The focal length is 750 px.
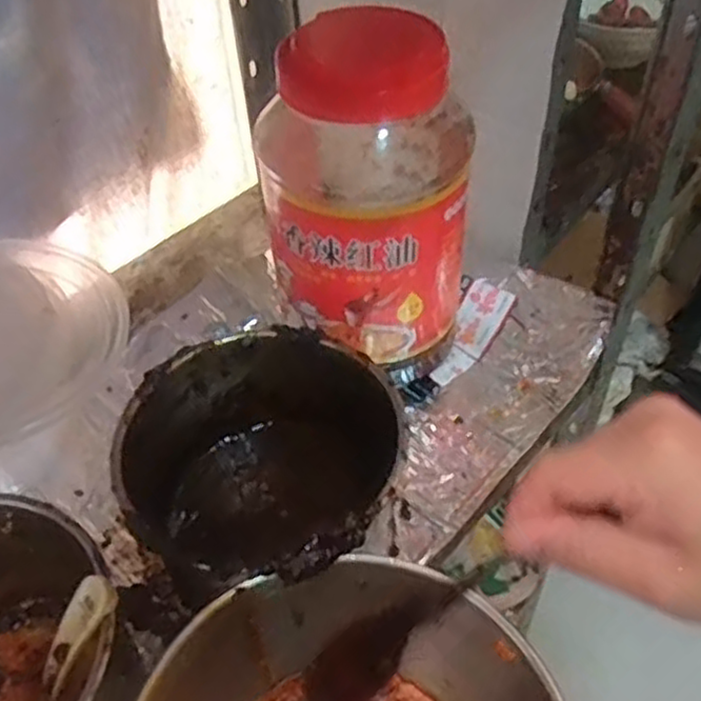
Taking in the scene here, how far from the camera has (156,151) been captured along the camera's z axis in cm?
65.4

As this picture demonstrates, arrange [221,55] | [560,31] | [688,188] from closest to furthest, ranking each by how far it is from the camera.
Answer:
[560,31] → [221,55] → [688,188]

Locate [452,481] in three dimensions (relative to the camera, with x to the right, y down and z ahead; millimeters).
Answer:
(68, 87, 498)

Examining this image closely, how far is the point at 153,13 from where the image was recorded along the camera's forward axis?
0.588 metres

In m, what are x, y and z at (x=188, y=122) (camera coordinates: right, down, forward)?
(-0.142, -0.200, 0.660)

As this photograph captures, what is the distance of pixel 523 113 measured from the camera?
559 mm

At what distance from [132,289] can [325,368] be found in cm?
27.8

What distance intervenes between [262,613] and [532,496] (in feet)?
0.519

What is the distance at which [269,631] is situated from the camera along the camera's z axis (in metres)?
0.371

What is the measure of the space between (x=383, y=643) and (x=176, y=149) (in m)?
0.488

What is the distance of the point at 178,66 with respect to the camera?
0.628m

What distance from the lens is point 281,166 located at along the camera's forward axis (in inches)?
18.25

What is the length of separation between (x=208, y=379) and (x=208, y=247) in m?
0.254

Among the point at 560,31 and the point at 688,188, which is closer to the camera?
the point at 560,31

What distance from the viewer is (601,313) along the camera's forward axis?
0.575 meters

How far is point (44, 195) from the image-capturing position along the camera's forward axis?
0.604 meters

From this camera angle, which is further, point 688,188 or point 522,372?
point 688,188

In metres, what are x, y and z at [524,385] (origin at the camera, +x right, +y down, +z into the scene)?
(0.130, 0.026, 0.559)

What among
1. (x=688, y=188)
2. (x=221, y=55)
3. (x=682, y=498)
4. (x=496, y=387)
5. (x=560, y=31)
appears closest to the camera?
(x=682, y=498)

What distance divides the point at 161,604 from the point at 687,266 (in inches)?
47.02

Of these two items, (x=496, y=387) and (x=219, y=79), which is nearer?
(x=496, y=387)

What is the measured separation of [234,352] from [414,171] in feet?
0.658

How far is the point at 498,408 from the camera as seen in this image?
54.4 centimetres
